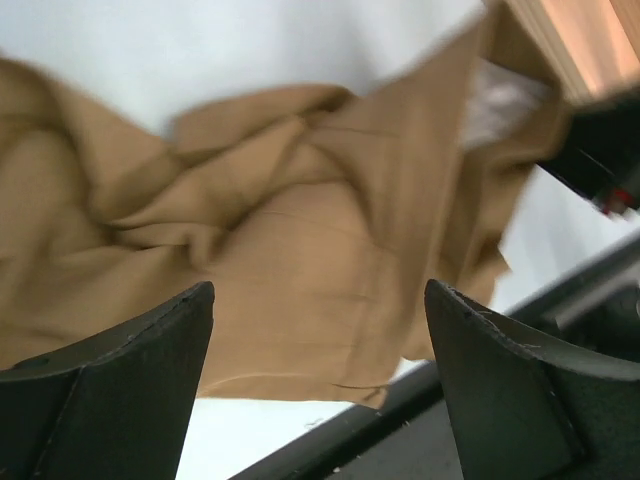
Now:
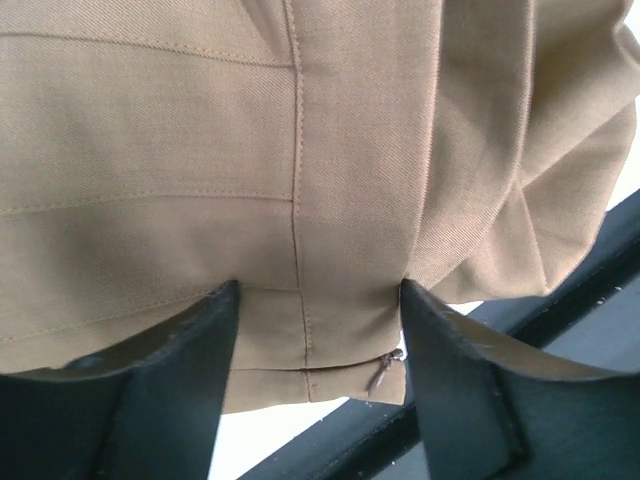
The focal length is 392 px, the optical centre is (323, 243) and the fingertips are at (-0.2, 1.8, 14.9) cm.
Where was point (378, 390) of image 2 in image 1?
[370, 401]
